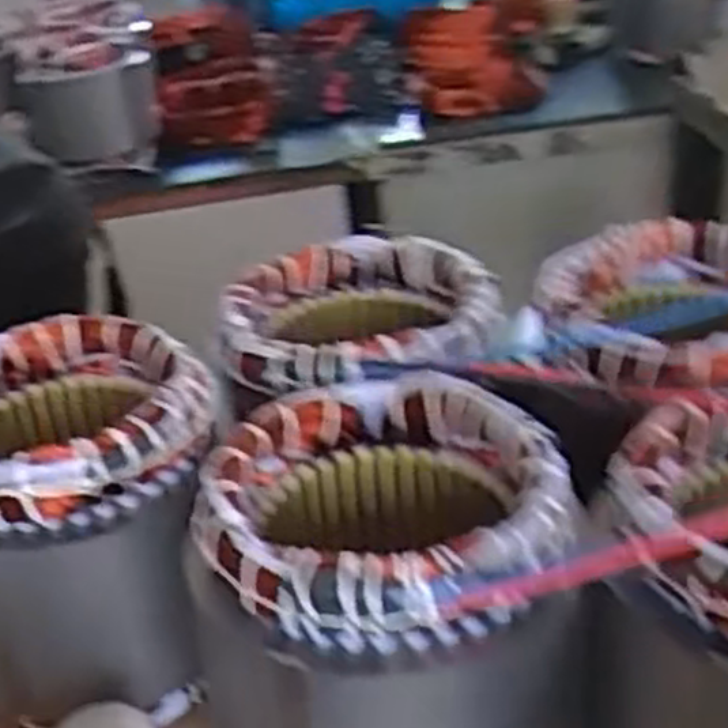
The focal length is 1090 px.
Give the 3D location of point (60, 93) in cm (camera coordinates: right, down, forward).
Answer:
(-37.4, -33.3, 135.4)

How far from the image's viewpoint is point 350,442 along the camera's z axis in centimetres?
47.3

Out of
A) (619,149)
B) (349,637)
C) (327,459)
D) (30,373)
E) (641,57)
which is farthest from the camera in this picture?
(641,57)

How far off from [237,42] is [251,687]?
1.325m

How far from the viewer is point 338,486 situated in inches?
18.51

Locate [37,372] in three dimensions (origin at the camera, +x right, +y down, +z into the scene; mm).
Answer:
(-163, 4, 537)

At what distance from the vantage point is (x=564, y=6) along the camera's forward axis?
171.0cm

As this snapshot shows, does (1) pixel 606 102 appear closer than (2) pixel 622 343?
No

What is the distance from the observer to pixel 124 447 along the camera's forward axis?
44.0cm

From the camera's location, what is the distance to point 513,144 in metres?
1.360

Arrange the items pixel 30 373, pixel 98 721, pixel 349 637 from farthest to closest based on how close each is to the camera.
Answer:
1. pixel 30 373
2. pixel 98 721
3. pixel 349 637

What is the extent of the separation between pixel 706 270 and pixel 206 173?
0.870 metres

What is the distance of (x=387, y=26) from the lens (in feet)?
5.366

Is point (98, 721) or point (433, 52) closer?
point (98, 721)

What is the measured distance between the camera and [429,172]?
1355 mm

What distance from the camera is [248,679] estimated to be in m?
0.422

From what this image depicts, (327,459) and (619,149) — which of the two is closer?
(327,459)

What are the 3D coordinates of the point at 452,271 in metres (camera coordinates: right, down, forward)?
(0.046, -0.048, 0.571)

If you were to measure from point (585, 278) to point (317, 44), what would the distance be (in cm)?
118.9

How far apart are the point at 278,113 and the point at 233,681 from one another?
1138mm

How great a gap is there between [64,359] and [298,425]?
0.495 ft

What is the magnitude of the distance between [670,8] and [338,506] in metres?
1.318

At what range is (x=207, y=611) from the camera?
424mm
